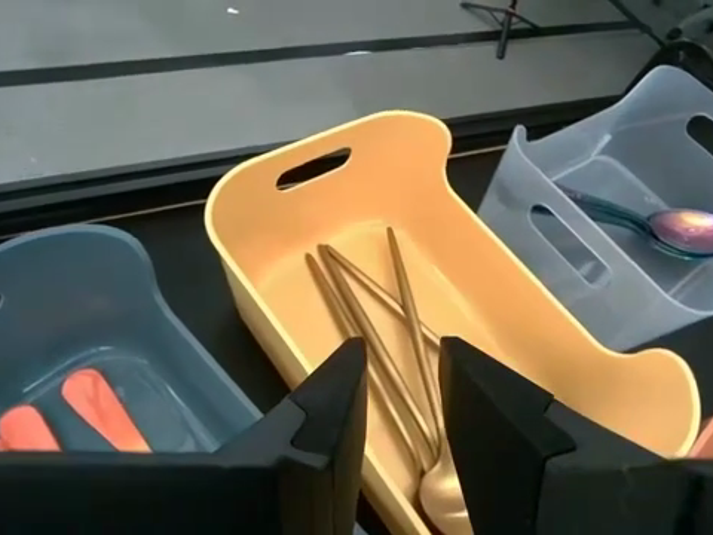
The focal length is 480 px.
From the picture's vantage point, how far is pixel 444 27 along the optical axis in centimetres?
204.9

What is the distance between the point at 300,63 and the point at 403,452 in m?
1.698

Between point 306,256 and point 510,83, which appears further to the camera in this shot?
point 510,83

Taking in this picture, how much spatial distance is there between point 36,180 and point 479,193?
27.7 cm

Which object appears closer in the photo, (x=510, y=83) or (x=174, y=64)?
(x=174, y=64)

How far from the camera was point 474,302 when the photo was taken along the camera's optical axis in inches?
11.19

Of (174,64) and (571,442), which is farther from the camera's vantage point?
(174,64)

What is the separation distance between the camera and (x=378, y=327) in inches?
10.70

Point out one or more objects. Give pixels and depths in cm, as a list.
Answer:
- teal-and-purple spoon [673, 228]: 33.8 cm
- yellow bin [529, 321]: 26.0 cm

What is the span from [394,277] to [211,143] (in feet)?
4.123

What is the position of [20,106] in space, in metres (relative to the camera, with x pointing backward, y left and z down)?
(-1.330, 0.937, -0.449)

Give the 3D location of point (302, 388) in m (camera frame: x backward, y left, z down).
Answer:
(-0.077, 0.009, 0.019)

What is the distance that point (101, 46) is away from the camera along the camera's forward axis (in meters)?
1.539

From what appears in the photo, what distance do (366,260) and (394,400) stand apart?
0.086 m

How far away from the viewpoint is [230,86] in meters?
1.562

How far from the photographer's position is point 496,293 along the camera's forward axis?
27.0 cm

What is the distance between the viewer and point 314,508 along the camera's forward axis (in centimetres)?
4.6

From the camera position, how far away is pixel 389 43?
6.221 feet
